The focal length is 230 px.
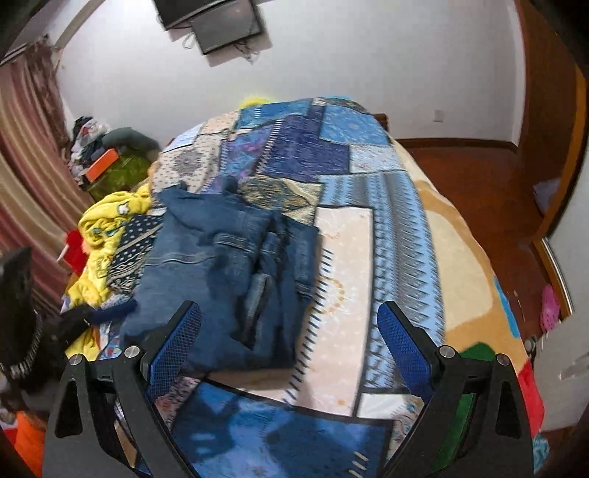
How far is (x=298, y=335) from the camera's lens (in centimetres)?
22.4

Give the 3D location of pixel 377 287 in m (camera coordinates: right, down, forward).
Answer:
(0.099, 0.047, 0.234)

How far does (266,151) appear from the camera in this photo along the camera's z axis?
0.487 meters

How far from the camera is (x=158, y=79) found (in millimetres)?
1008

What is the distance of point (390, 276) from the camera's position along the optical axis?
0.776 ft

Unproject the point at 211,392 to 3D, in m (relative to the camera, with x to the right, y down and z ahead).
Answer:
(-0.078, 0.150, 0.183)

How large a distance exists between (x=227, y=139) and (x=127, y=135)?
3.839 feet

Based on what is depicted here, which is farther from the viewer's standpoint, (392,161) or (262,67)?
(262,67)

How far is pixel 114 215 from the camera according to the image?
505 millimetres

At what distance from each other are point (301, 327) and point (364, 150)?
433mm

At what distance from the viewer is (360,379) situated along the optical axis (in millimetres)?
173

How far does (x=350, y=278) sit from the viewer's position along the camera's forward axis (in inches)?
10.15

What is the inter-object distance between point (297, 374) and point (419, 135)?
1.642 metres

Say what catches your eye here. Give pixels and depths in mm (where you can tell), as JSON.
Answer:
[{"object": "dark patterned cloth", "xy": [129, 250], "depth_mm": 453}, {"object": "yellow garment", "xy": [107, 224], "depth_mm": 496}, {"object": "patchwork bedspread", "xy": [346, 279], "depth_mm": 259}, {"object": "wooden wardrobe", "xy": [552, 147]}, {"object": "orange box", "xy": [103, 166], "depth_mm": 1011}]

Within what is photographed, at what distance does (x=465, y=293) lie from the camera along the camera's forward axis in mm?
191

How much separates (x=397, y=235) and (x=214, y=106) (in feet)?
4.756

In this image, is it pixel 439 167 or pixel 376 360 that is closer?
pixel 376 360

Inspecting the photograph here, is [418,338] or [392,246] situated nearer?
[418,338]
